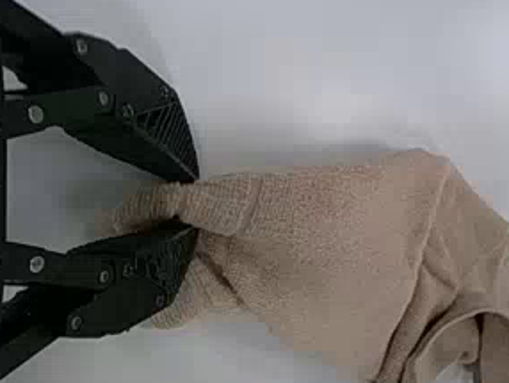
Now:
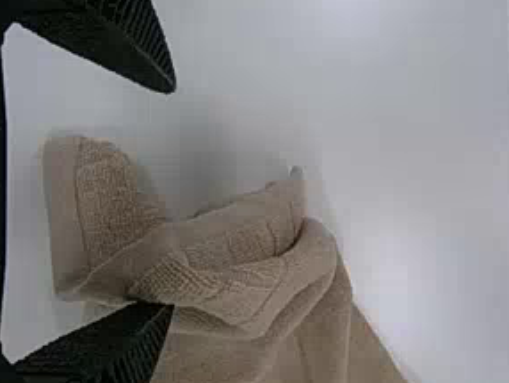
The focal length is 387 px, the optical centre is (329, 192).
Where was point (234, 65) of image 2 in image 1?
out of view
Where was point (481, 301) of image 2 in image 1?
out of view
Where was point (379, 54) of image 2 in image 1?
out of view
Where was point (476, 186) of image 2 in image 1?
out of view
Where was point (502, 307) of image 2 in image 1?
out of view
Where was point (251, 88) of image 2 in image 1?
out of view
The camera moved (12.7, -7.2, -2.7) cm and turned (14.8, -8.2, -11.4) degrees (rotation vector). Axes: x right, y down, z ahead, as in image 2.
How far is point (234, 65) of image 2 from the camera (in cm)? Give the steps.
Same point in image 1: out of view, so can't triangulate
Depth by eye ~ 27.6 cm
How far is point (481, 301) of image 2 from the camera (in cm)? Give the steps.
Same point in image 1: out of view, so can't triangulate
Depth by eye ~ 45.2 cm
